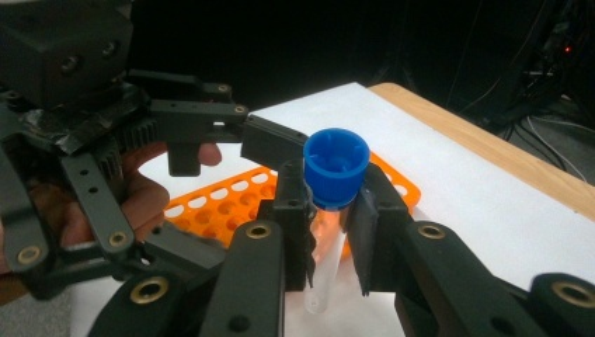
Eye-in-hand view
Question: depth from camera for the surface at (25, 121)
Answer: About 123mm

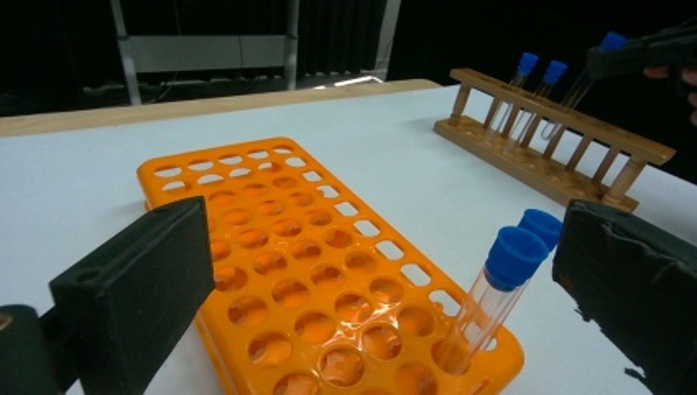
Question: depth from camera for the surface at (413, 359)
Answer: About 158mm

